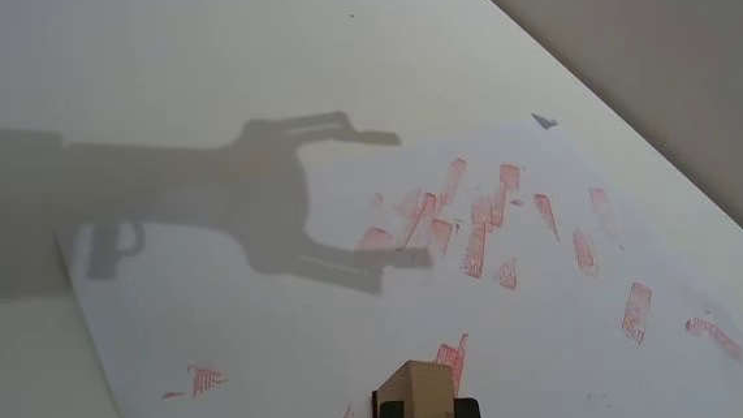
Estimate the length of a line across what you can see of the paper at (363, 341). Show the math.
True size: about 27.8 cm
Edges: (114, 396), (683, 273)
Size in pixels = sqrt((683 - 114)^2 + (396 - 273)^2) = 582 px
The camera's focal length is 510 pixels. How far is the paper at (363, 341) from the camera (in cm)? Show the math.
Distance from the camera = focal length * true size / size in pixels = 510 * 27.8 / 582 = 24.4 cm
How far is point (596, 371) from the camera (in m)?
0.239
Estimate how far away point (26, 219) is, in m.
0.218
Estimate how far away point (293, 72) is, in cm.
27.3
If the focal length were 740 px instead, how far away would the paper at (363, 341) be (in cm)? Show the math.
Distance from the camera = focal length * true size / size in pixels = 740 * 27.8 / 582 = 35.3 cm
